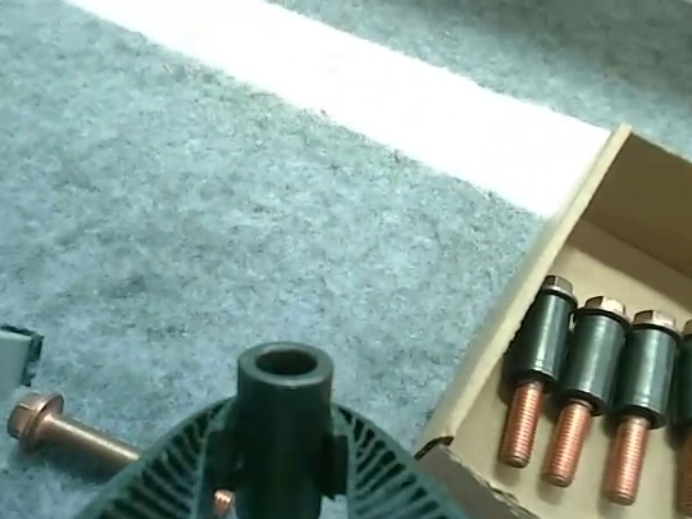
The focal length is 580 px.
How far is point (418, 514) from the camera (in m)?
0.088
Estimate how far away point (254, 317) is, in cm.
22.1
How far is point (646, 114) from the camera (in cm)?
30.3
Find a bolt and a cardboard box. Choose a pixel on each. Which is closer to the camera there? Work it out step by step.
Bolt: pixel (535, 358), depth ≈ 20.7 cm
Cardboard box: pixel (628, 240), depth ≈ 25.6 cm
Depths: 20.7 < 25.6
Answer: bolt
